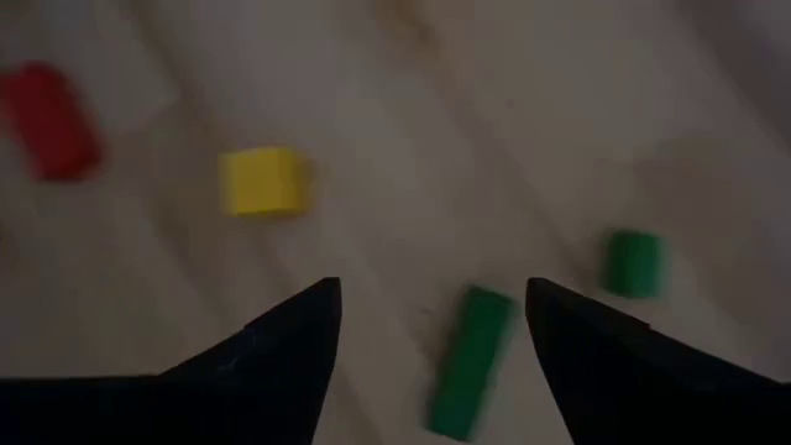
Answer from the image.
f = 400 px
If someone looked at this image through the back of the sheet, on which side of the yellow cube at pixel x=265, y=177 would they see the small green block at pixel x=487, y=309, right or left? left
Pushing the yellow cube at pixel x=265, y=177 in a straight line until it touches the small green block at pixel x=487, y=309: which way does the yellow cube at pixel x=265, y=177 travel in the camera's view, left or right? right
